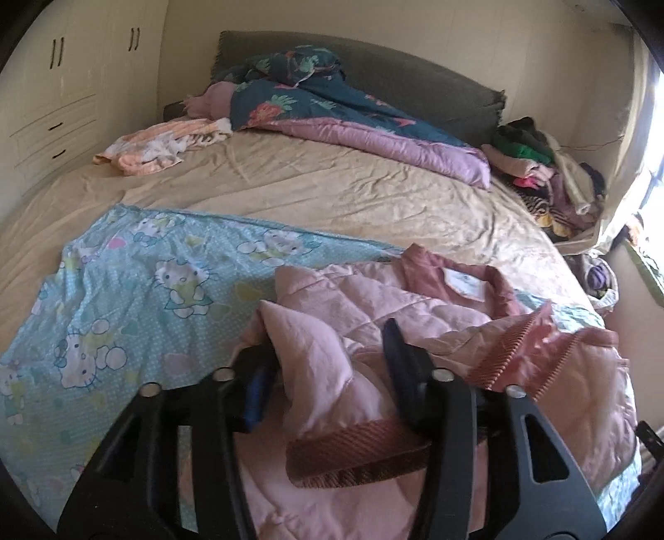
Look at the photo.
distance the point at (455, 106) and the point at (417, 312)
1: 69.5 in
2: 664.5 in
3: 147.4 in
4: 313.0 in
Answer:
1
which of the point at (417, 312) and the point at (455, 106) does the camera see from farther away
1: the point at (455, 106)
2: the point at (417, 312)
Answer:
1
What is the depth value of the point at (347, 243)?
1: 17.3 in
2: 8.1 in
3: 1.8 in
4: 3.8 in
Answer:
1
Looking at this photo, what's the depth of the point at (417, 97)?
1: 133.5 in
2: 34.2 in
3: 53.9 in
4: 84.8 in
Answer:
3
